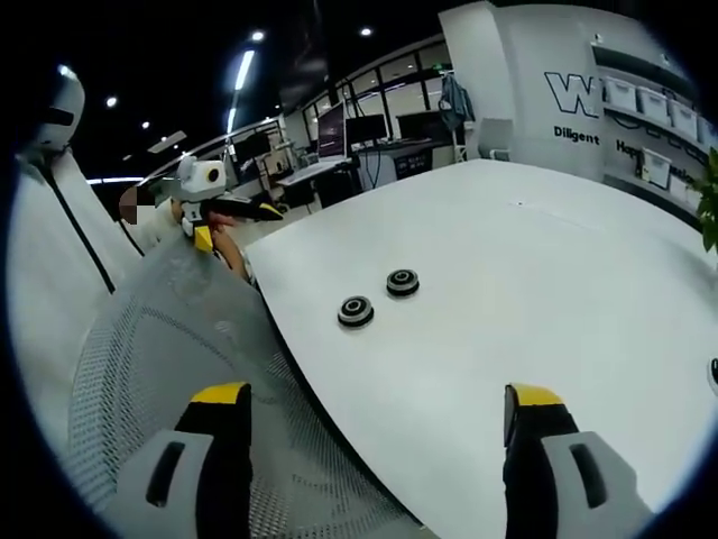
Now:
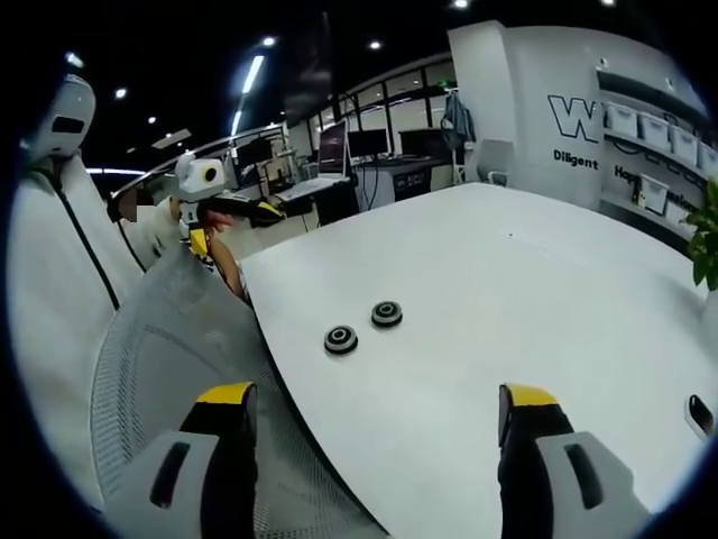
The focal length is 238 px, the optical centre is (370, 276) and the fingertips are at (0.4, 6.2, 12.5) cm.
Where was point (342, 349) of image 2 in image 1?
[357, 321]
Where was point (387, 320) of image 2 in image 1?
[403, 288]
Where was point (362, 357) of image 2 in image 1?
[378, 329]
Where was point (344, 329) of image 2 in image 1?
[359, 300]
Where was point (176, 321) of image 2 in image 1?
[179, 307]
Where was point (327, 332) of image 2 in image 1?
[340, 304]
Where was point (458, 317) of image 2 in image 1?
[476, 283]
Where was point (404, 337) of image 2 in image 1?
[421, 306]
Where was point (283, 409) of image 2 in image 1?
[295, 392]
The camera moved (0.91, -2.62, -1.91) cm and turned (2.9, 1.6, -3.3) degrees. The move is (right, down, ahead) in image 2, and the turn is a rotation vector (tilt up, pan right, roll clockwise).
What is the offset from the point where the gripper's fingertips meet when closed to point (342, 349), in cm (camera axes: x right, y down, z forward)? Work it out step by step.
In image 1: (357, 321)
Lens distortion: too large to triangulate
Depth ~ 28.9 cm
Right of the camera ~ -3.5 cm
Down from the camera ~ 9.3 cm
Offset = (right, down, depth) - fingertips = (-3.5, 9.3, 28.9) - (0.4, 6.2, 12.5) = (-3.9, 3.1, 16.4) cm
Is that point where the fingertips would close? no
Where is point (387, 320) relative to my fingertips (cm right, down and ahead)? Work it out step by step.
In image 1: (403, 288)
Lens distortion: small
Corrected for the turn = (403, 288) rotated by (-2.9, -1.6, 3.3) degrees = (395, 302)
Disparity in y = 302 - 320 = -18 px
Pixels from centre = 302 - 276 = 26 px
Depth = (focal length * move down - pixels from centre * move ahead) / disparity = (238 * (-2.62) - 26 * (-1.91)) / (-18) = (-623.56 - (-49.66)) / (-18) = -573.9 / (-18) = 31.9 cm
Right of the camera ~ 2.4 cm
Down from the camera ~ 6.1 cm
Offset = (right, down, depth) - fingertips = (2.4, 6.1, 31.9) - (0.4, 6.2, 12.5) = (2.0, -0.1, 19.4) cm
Is that point where the fingertips would close? no
